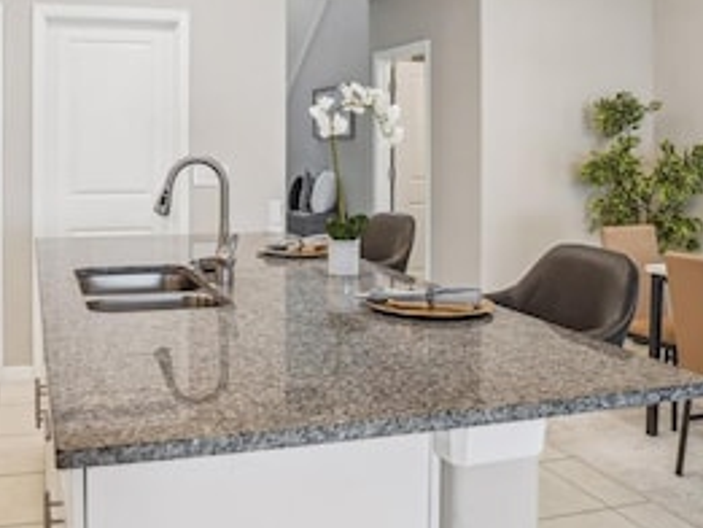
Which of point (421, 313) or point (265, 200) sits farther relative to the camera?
point (265, 200)

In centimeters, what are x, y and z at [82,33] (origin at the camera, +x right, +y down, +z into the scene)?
(-154, -131, 452)

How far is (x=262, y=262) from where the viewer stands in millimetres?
2844

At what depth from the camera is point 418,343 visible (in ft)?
5.78

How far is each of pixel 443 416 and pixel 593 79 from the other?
5131 millimetres

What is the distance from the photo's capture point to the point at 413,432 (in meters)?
1.32

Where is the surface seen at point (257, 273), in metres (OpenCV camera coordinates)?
(-0.30, 0.02, 2.61)

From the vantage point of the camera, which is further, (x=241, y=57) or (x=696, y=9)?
(x=696, y=9)

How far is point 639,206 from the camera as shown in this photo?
5792 mm

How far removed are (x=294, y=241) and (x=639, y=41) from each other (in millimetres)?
3983

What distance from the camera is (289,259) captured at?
2916mm

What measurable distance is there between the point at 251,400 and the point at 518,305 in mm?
1529

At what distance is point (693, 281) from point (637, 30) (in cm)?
323

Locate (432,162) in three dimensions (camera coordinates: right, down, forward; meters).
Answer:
(0.58, -0.77, 6.37)

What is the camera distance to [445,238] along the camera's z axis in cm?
625

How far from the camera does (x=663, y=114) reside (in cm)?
611

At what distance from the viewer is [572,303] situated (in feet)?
8.28

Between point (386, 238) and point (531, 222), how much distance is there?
8.25 feet

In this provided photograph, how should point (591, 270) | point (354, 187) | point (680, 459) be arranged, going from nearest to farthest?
point (591, 270), point (680, 459), point (354, 187)

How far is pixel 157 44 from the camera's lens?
15.4 ft

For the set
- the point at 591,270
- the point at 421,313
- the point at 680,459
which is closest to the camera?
the point at 421,313

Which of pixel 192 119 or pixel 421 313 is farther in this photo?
pixel 192 119

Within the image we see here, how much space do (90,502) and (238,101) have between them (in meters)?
3.83
